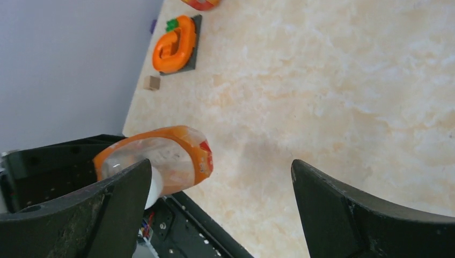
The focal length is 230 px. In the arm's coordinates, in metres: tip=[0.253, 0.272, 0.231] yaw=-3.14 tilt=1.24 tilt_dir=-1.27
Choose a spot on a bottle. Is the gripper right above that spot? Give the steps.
Bottle: at (174, 147)
Going straight down, the gripper lands at: (327, 178)
Gap right in the picture ≈ -0.070 m
Gap up in the picture ≈ 0.020 m
Picture right, in the arm's axes = (cos(yaw), sin(yaw)) = (cos(-3.14), sin(-3.14)) = (-1.000, -0.002)
Picture up, in the arm's axes = (-sin(yaw), cos(yaw)) = (0.002, -1.000)
Move = gap right × picture right + gap up × picture up = -0.070 × (-1.000, -0.002) + 0.020 × (0.002, -1.000) = (0.070, -0.020) m
New position = tip + move = (0.253, 0.272) + (0.070, -0.020) = (0.323, 0.252) m
Distance to move = √(0.070² + (-0.020)²) = 0.073 m
Lined up (within 0.02 m)? 0.073 ≥ 0.02, so no
